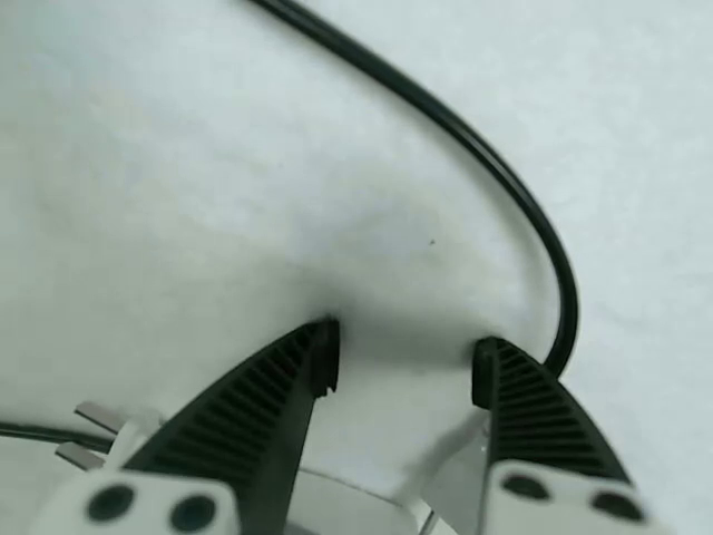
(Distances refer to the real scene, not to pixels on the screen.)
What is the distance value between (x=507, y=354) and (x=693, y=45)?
0.08m

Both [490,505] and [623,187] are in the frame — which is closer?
[490,505]

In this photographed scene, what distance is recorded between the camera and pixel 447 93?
0.12m

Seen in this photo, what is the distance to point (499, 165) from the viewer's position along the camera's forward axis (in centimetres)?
12.1

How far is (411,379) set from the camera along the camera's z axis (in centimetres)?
17.0

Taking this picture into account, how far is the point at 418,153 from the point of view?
126 millimetres

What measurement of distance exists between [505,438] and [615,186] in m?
0.07

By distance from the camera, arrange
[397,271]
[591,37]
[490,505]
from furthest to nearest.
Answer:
[397,271] > [591,37] > [490,505]

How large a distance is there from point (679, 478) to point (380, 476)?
109 mm

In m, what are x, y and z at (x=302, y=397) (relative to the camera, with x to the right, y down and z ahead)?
(-0.011, 0.031, 0.114)

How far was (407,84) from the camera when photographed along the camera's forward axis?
0.11 meters

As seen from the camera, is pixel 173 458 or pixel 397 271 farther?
pixel 397 271

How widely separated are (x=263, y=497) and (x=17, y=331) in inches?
5.00

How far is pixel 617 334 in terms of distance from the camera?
149 mm

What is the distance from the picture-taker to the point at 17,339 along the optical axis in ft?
0.56

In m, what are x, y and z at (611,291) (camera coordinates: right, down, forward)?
(0.073, 0.009, 0.142)

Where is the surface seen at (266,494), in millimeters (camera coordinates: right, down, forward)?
(-15, 41, 89)

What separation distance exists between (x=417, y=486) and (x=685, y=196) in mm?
142

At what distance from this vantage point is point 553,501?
75mm

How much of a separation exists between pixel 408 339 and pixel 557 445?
0.07 meters

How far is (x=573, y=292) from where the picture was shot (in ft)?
0.45

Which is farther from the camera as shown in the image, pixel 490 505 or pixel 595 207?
pixel 595 207

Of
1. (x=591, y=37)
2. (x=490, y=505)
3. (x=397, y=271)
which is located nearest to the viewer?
(x=490, y=505)
